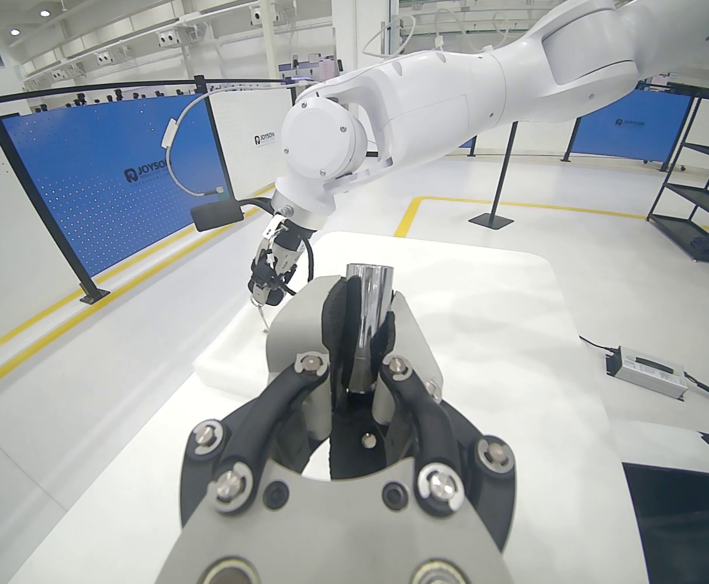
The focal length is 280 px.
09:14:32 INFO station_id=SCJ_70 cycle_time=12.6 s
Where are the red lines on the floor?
The floor lines are yellow, not red.
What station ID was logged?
The logged station ID is SCJ_70.
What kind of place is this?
A bright robotics workspace or lab
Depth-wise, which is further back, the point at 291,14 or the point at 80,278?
the point at 291,14
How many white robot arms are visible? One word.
One
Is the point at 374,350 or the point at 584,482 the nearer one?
the point at 374,350
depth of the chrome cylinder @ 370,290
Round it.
11 centimeters
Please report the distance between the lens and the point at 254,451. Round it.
7 centimeters
